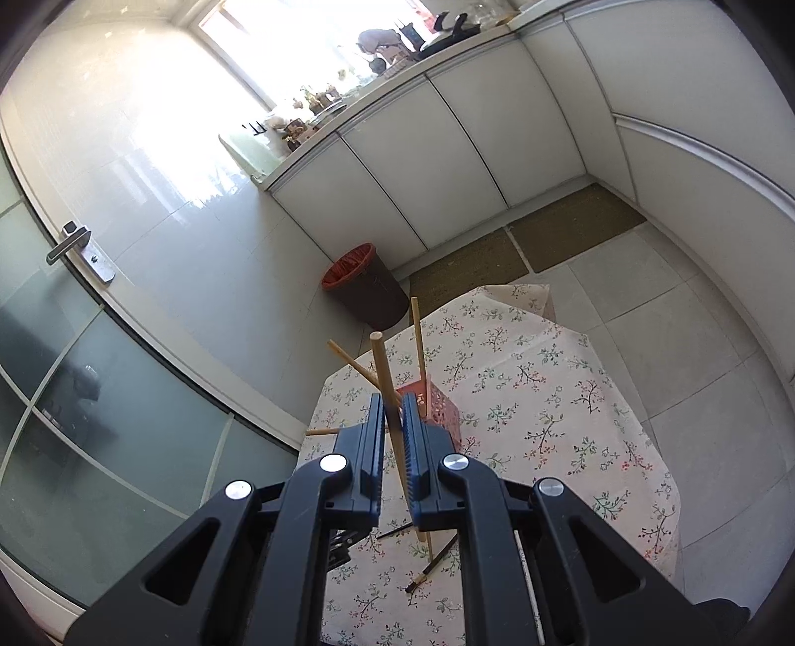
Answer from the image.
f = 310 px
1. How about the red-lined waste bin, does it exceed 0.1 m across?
yep
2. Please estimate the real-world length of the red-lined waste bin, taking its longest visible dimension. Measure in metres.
0.364 m
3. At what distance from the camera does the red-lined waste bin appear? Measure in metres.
1.110 m
